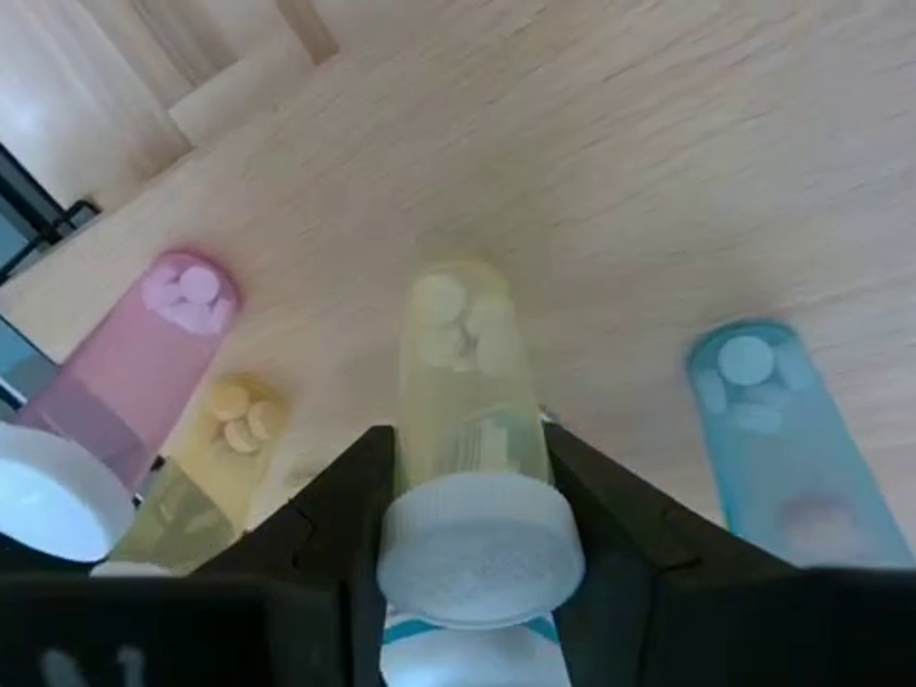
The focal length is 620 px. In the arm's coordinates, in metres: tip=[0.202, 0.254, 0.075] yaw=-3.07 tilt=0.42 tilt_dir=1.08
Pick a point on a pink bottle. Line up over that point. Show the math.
Pink bottle: pixel (54, 466)
Going straight down, the gripper lands at: (459, 455)
Error right in the picture ≈ -0.057 m
Error up in the picture ≈ 0.013 m
Picture right, in the arm's axes = (cos(yaw), sin(yaw)) = (cos(-3.07), sin(-3.07)) = (-0.997, -0.072)
Picture up, in the arm's axes = (-sin(yaw), cos(yaw)) = (0.072, -0.997)
Move = error right × picture right + error up × picture up = -0.057 × (-0.997, -0.072) + 0.013 × (0.072, -0.997) = (0.058, -0.009) m
New position = tip + move = (0.202, 0.254) + (0.058, -0.009) = (0.260, 0.245) m
Length of the move = √(0.058² + (-0.009)²) = 0.059 m
Lined up before the move (within 0.02 m)? 0.059 ≥ 0.02, so no
